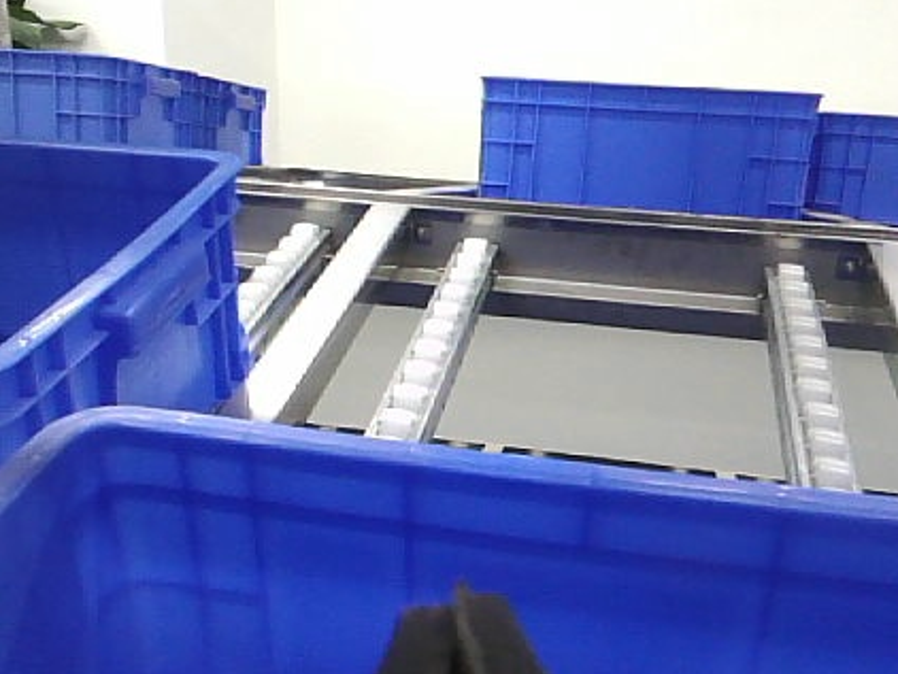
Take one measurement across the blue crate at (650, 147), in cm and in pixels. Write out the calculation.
Real size ≈ 42.4 cm
Edges: (484, 139), (809, 156)
Apparent size = sqrt((809 - 484)^2 + (156 - 139)^2) = 325 px
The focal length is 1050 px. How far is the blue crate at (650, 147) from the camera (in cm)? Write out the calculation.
Depth = focal length * real size / apparent size = 1050 * 42.4 / 325 = 137.0 cm
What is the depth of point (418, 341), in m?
0.873
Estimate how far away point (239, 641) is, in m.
0.464
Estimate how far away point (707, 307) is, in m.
1.020
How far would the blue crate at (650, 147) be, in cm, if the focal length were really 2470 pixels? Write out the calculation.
Depth = focal length * real size / apparent size = 2470 * 42.4 / 325 = 322.2 cm
